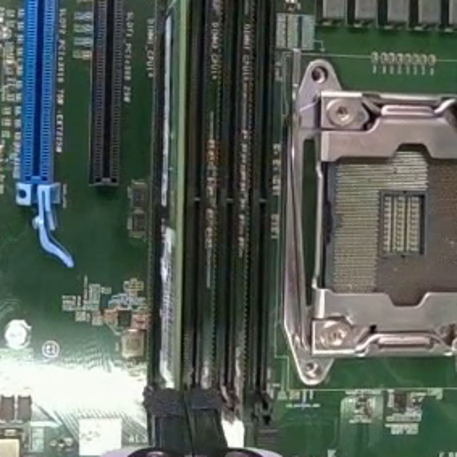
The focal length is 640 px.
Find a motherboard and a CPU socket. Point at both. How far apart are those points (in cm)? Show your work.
Motherboard: at (65, 99), depth: about 19.7 cm
CPU socket: at (402, 241), depth: about 20.4 cm
Difference in the image plane: about 11.6 cm
Depth difference = 20.4 - 19.7 = 0.7 cm
Distance = sqrt(difference in the image plane^2 + depth difference^2) = sqrt(11.6^2 + 0.7^2) = 11.6 cm
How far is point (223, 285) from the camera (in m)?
0.199
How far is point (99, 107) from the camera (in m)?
0.195
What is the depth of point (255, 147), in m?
0.200
